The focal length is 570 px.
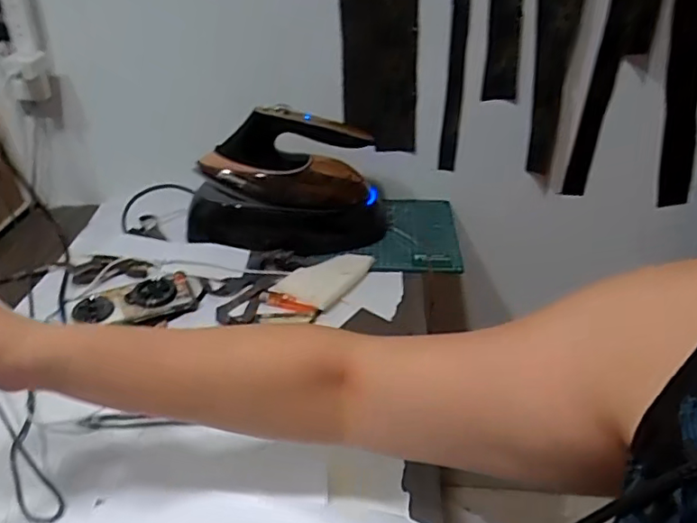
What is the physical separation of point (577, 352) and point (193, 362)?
0.238 m

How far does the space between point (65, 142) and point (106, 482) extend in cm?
67.4

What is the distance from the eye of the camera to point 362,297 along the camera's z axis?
74.5 centimetres

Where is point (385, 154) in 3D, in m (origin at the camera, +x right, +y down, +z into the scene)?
(0.057, -0.174, 0.932)

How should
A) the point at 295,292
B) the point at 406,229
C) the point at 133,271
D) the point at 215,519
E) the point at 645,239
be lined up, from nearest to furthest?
the point at 215,519 → the point at 295,292 → the point at 133,271 → the point at 406,229 → the point at 645,239

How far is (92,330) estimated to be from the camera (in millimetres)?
369

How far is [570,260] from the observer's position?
998 mm

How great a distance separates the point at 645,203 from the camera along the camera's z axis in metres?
0.983

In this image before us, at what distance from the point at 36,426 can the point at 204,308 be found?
25.1 centimetres

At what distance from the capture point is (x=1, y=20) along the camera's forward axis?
0.800 metres

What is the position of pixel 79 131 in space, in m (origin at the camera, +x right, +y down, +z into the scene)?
(-0.476, -0.230, 0.949)

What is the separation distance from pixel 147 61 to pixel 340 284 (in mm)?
584

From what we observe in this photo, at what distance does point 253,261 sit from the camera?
804 millimetres

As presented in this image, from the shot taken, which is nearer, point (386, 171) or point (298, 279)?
point (298, 279)

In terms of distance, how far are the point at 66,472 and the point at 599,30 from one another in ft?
2.885

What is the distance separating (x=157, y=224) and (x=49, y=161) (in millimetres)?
239

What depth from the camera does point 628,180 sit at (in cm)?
96.9

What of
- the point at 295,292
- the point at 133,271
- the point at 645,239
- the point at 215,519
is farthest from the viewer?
the point at 645,239

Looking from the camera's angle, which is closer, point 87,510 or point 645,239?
point 87,510

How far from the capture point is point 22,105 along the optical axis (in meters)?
0.885

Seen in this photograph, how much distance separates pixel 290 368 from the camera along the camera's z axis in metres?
0.392

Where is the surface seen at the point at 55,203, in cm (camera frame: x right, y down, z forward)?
(-55.6, -11.0, 101.5)

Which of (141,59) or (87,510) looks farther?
(141,59)
